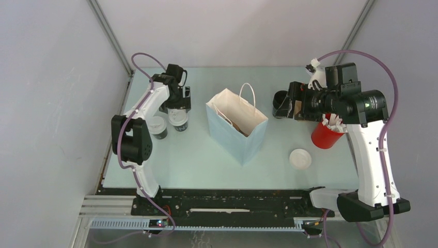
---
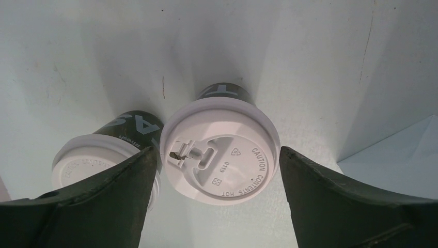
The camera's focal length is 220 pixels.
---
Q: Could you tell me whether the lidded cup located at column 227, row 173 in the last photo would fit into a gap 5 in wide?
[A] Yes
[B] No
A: [A]
